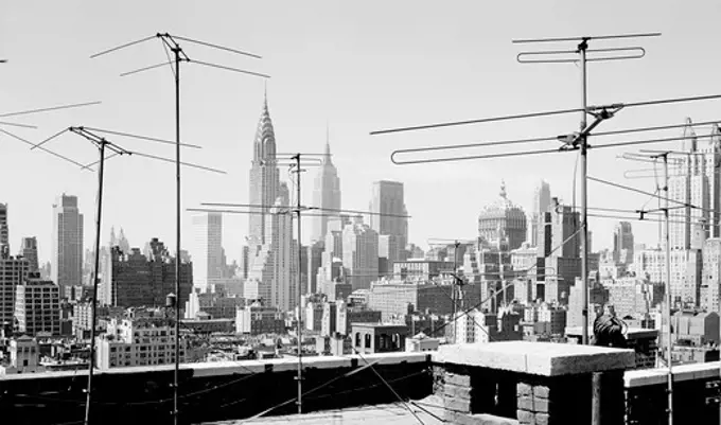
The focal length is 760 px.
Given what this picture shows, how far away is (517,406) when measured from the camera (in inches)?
111

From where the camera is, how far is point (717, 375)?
571 centimetres

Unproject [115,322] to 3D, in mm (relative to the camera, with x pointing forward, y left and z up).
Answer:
(77250, 25078, -11266)

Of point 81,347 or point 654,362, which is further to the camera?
point 81,347

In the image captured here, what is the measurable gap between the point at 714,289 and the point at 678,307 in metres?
8.46

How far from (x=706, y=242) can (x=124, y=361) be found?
4952cm

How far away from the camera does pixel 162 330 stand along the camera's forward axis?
229 feet

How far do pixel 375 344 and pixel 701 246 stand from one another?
46904 millimetres

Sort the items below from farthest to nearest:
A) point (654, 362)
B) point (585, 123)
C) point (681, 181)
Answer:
1. point (681, 181)
2. point (654, 362)
3. point (585, 123)

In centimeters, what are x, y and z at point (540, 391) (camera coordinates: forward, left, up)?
(274, -65, -65)

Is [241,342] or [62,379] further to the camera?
[241,342]

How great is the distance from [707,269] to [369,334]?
54.4m

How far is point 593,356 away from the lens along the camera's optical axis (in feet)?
9.17

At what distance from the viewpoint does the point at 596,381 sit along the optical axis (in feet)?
8.61

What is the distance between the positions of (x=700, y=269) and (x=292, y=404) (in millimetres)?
81241

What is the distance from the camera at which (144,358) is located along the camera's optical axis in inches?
2638

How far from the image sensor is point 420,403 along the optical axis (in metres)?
6.23

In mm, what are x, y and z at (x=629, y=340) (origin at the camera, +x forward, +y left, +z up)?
(6500, -2311, -1103)

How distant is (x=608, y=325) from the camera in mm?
4797

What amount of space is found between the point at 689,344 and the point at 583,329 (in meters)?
57.0

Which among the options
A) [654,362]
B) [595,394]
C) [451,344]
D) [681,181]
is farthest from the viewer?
[681,181]

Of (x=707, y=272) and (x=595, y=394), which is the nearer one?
(x=595, y=394)

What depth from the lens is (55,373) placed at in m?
5.12
